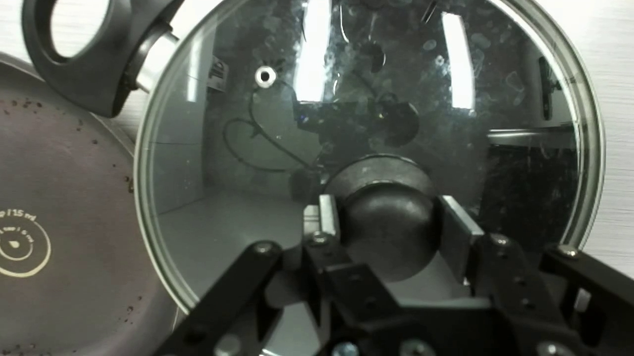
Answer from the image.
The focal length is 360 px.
Is the camera more than 30 centimetres away from the dark round knob at (388, 242)?
A: Yes
B: No
B
Give me the range from the camera to the spot at (110, 343).
A: 34.0 centimetres
B: 18.0 centimetres
A
Which has more distance from the camera: the spot at (118, 182) or the spot at (205, 46)?
A: the spot at (118, 182)
B: the spot at (205, 46)
A
Tell me the distance between the dark round knob at (388, 242) and the spot at (382, 289).
A: 4.0 centimetres
B: 6.2 centimetres
C: 14.9 centimetres
D: 9.6 centimetres
B
Is distance camera to the spot at (523, 111) smaller than 40 centimetres?
A: Yes
B: No
A
